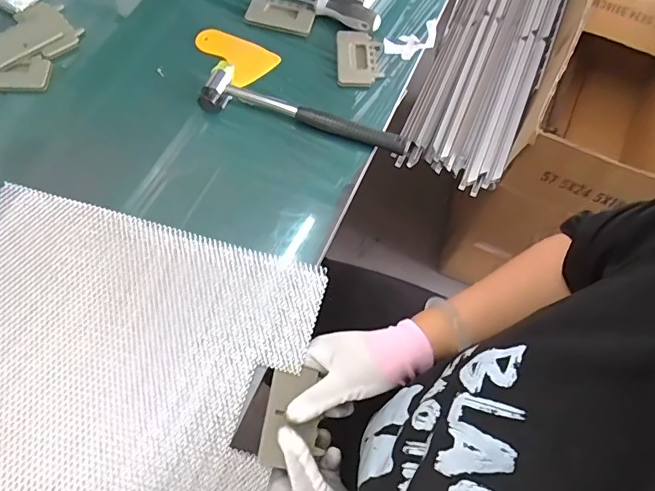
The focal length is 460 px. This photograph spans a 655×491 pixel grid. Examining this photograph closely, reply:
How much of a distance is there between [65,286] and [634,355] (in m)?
0.447

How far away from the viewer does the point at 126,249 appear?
448 millimetres

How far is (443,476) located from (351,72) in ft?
1.513

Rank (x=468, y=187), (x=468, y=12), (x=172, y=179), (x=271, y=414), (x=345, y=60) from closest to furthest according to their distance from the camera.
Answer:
1. (x=271, y=414)
2. (x=345, y=60)
3. (x=468, y=187)
4. (x=468, y=12)
5. (x=172, y=179)

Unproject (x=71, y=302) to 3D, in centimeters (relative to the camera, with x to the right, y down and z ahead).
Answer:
(-23.8, 5.3, 43.2)

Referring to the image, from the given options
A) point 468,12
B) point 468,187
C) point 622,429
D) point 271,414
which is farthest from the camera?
point 468,12

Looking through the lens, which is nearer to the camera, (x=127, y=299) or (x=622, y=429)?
(x=622, y=429)

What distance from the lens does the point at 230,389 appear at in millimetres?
417

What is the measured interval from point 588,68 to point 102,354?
1.026m

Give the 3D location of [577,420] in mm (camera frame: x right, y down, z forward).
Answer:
(131, 92, 243)

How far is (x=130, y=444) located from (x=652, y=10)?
1.127 m

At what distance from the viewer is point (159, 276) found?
0.445 meters

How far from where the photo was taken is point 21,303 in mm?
427

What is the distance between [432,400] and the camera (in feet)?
1.036

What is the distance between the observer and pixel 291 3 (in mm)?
612

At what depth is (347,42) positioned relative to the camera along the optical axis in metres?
0.594

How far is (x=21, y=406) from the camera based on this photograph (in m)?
0.399

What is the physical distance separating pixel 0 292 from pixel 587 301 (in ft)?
1.577

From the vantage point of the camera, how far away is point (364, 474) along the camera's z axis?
1.221 ft

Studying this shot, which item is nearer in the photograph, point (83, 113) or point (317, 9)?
point (317, 9)

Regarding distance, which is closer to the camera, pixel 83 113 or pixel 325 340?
pixel 325 340

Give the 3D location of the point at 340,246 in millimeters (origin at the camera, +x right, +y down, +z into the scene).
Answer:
(37, 2, 1308)

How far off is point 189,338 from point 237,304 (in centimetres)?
5.4
